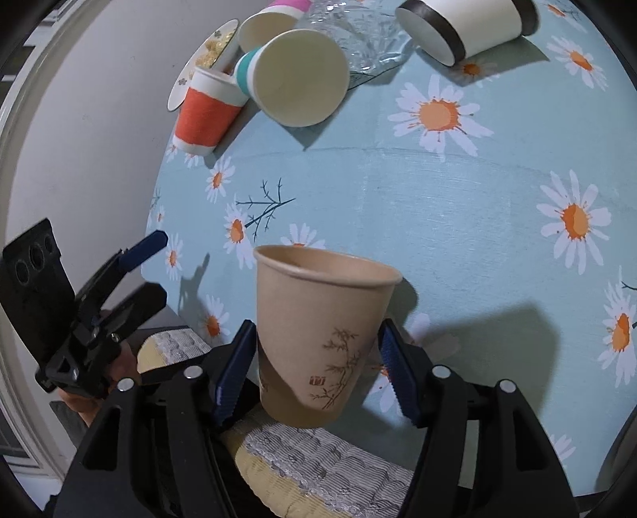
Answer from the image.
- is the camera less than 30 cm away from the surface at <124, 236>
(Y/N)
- N
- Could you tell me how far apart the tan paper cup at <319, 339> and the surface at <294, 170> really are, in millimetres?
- 137 mm
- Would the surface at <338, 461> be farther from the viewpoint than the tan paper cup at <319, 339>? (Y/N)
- Y
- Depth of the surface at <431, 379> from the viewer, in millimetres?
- 69 mm
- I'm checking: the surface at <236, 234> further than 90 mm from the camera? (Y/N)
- Y
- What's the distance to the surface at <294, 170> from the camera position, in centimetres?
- 18.0 cm
